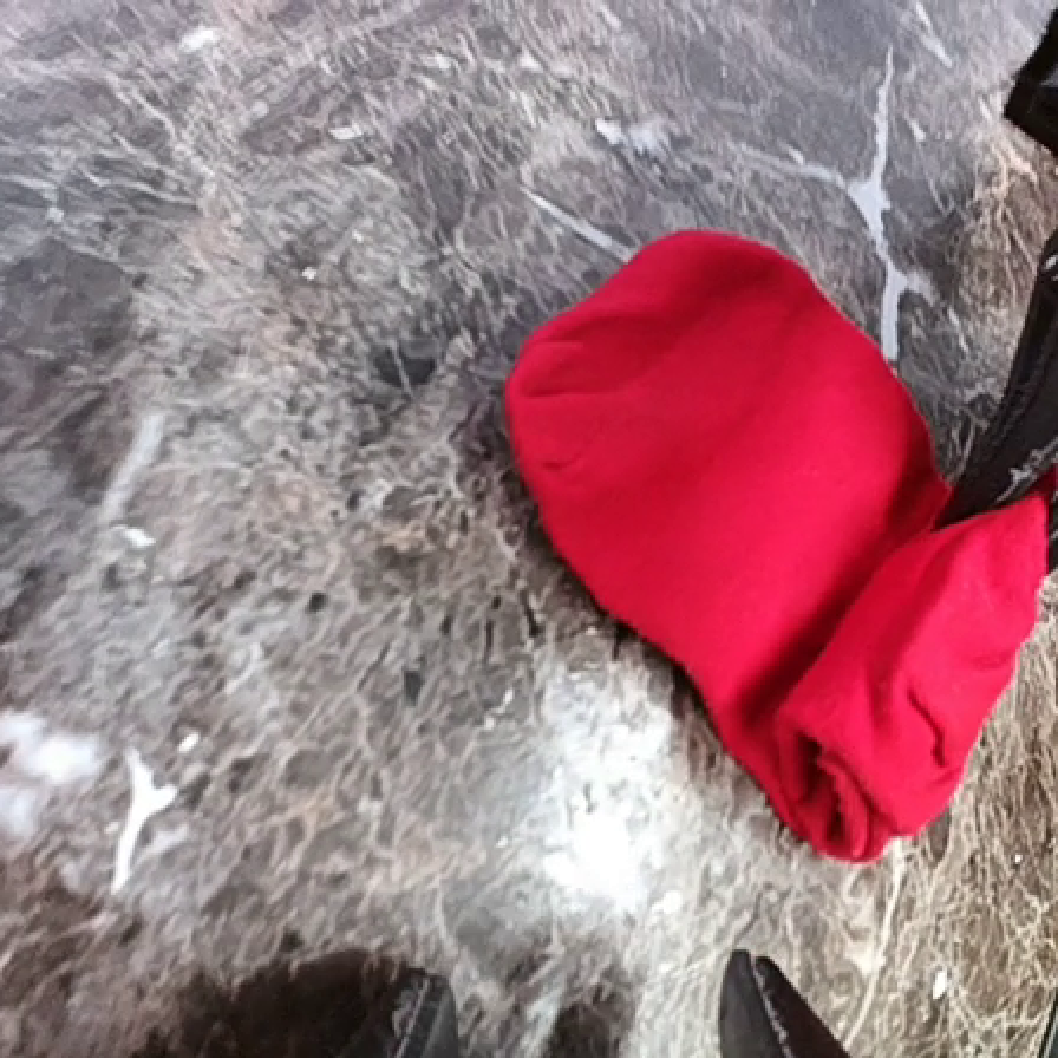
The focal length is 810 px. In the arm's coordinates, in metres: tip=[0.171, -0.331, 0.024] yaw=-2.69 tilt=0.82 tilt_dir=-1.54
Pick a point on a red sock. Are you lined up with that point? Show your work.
Red sock: at (723, 449)
Where the gripper would land if lowered straight down: (541, 973)
Error right in the image ≈ 0.027 m
Error up in the image ≈ 0.079 m
Image right, in the arm's axes = (cos(yaw), sin(yaw)) = (cos(-2.69), sin(-2.69)) = (-0.900, -0.436)
Image up, in the arm's axes = (-sin(yaw), cos(yaw)) = (0.436, -0.900)
Move = error right * image right + error up * image up = 0.027 * (-0.900, -0.436) + 0.079 * (0.436, -0.900) = (0.010, -0.083) m
Target = tip + move = (0.171, -0.331) + (0.010, -0.083) = (0.181, -0.414) m
Length of the move = sqrt(0.010^2 + (-0.083)^2) = 0.084 m
Lined up (within 0.02 m)? 0.084 >= 0.02, so no
